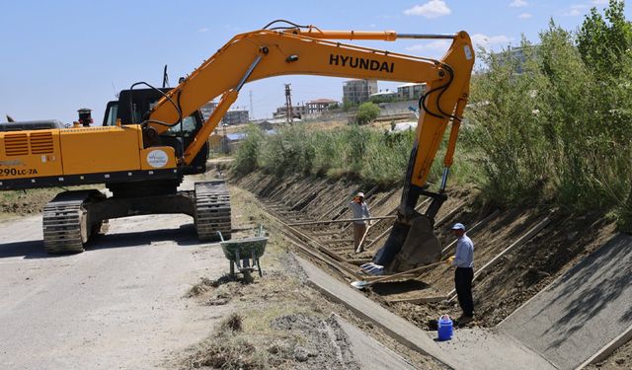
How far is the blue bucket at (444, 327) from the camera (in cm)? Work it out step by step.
Opposite edges: (445, 314), (445, 341)
Actual size: about 41.4 cm
Size in the image = 341 - 314 = 27 px
Focal length: about 750 px
Distance from the camera = focal length * actual size / size in the image = 750 * 41.4 / 27 = 1150.0 cm
